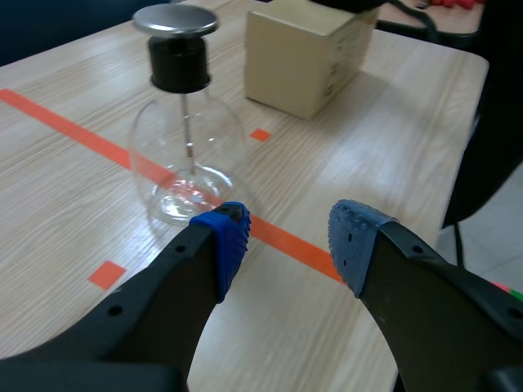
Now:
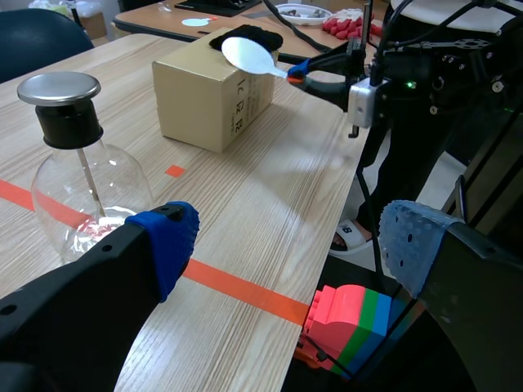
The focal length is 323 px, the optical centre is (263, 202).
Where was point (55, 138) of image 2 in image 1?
[164, 78]
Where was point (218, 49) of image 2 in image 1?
[319, 2]
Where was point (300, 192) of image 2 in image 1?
[399, 169]
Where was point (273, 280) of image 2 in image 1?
hidden
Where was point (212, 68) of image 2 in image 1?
[314, 20]
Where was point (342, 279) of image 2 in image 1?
hidden
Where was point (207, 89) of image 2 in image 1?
[307, 44]
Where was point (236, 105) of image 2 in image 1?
[332, 67]
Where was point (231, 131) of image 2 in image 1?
[322, 96]
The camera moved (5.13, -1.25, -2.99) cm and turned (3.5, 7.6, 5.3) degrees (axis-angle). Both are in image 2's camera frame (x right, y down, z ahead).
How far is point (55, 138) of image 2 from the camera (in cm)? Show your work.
Same point in image 1: (164, 78)
Lens distortion: small
Without the rotation = (164, 78) rotated by (-3.5, -7.6, -5.3) degrees = (107, 106)
Disparity in x = 107 - 55 = 52 px
Pixels from centre = 107 - 263 = -156 px
Depth = (focal length * move right - pixels from centre * move ahead) / disparity = (323 * 5.13 - (-156) * (-2.99)) / 52 = (1656.99 - 466.44) / 52 = 1190.55 / 52 = 22.9 cm
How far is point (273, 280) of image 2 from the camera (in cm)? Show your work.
Same point in image 1: hidden, so can't triangulate
Depth: about 29.5 cm
